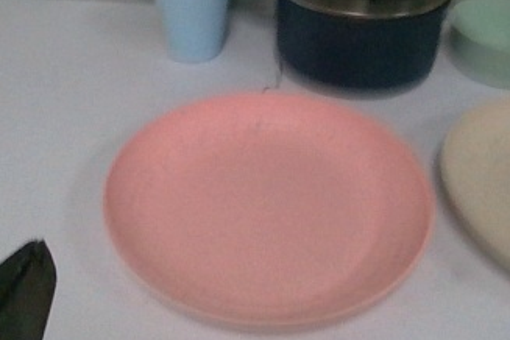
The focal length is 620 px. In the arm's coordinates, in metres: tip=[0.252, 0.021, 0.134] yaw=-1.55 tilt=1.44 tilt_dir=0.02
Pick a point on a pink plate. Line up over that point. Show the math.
Pink plate: pixel (267, 206)
Spot straight below the gripper: below the image
Offset right in the image ≈ 0.016 m
Offset up in the image ≈ 0.256 m
Image right, in the arm's axes = (cos(yaw), sin(yaw)) = (cos(-1.55), sin(-1.55)) = (0.021, -1.000)
Image up, in the arm's axes = (-sin(yaw), cos(yaw)) = (1.000, 0.021)
Move = offset right × image right + offset up × image up = 0.016 × (0.021, -1.000) + 0.256 × (1.000, 0.021) = (0.256, -0.011) m
Goal = tip + move = (0.252, 0.021) + (0.256, -0.011) = (0.508, 0.010) m
Distance to move = √(0.256² + (-0.011)²) = 0.256 m
Lined up to begin with (within 0.02 m)? 0.256 ≥ 0.02, so no
